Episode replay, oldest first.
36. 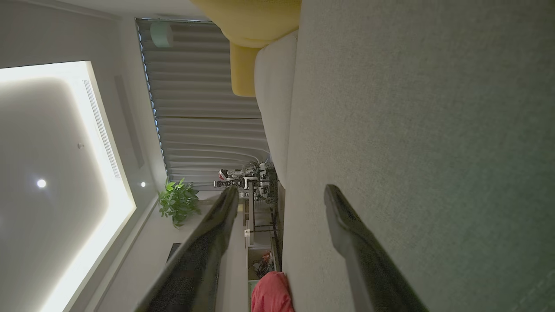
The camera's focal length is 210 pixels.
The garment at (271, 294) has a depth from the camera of forty-nine centimetres.
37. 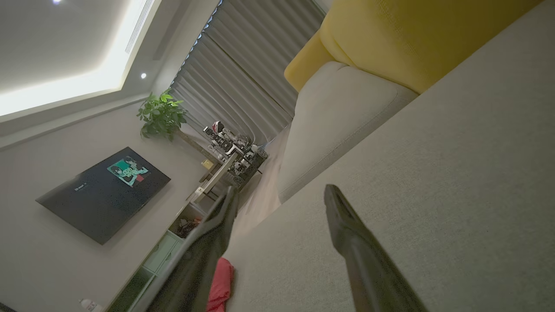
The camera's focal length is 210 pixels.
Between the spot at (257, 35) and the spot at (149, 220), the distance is three hundred eighteen centimetres.
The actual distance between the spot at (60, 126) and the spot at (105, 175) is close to eighty-seven centimetres.
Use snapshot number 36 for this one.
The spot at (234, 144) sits four hundred nineteen centimetres from the camera.
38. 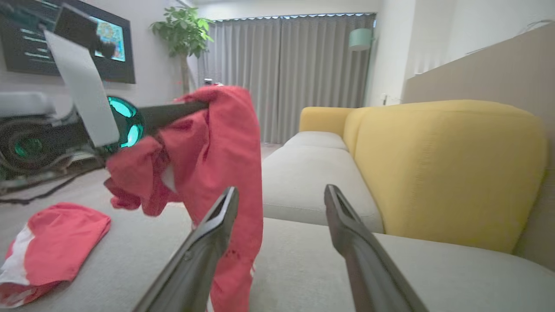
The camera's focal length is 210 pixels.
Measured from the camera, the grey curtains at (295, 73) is three hundred sixty-seven centimetres away.
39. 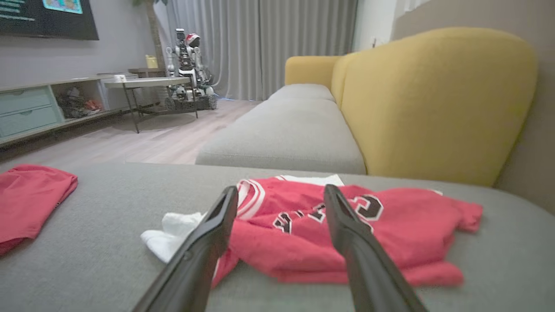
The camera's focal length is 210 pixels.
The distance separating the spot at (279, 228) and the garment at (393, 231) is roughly fourteen centimetres.
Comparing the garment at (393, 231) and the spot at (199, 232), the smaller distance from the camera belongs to the spot at (199, 232).
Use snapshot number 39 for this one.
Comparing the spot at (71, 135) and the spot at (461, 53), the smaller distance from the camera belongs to the spot at (461, 53).
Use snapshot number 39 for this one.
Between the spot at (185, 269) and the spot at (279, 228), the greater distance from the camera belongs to the spot at (279, 228).
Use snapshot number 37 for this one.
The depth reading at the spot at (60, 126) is two hundred fifty-two centimetres.
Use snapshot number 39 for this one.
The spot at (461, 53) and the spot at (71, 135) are two hundred ninety centimetres apart.
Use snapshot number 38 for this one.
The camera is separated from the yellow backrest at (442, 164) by fifty-one centimetres.
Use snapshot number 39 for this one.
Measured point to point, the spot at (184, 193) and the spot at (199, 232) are thirty-four centimetres apart.
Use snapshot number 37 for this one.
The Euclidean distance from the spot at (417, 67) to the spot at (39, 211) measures three hundred five centimetres.
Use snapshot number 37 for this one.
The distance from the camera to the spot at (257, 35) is three hundred forty-two centimetres.
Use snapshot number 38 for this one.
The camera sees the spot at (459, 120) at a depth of forty-nine centimetres.
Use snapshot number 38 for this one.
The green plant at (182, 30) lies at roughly three hundred one centimetres from the camera.
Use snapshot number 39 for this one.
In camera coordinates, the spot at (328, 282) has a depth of twenty-three centimetres.
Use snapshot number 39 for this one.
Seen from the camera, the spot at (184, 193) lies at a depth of thirty-nine centimetres.
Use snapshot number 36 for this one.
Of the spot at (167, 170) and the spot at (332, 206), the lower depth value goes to the spot at (332, 206).
